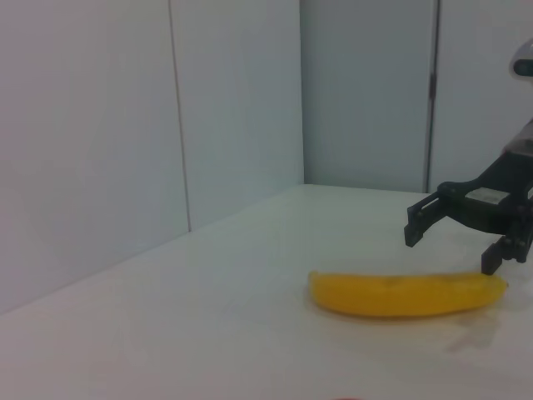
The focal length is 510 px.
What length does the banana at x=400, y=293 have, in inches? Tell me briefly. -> Judging from the image, the banana at x=400, y=293 is about 7.1 inches long.
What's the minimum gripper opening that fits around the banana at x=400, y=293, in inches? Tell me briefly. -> The real-world width of the banana at x=400, y=293 is close to 1.5 inches.
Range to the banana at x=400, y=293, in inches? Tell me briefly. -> The banana at x=400, y=293 lies at roughly 18.1 inches from the camera.
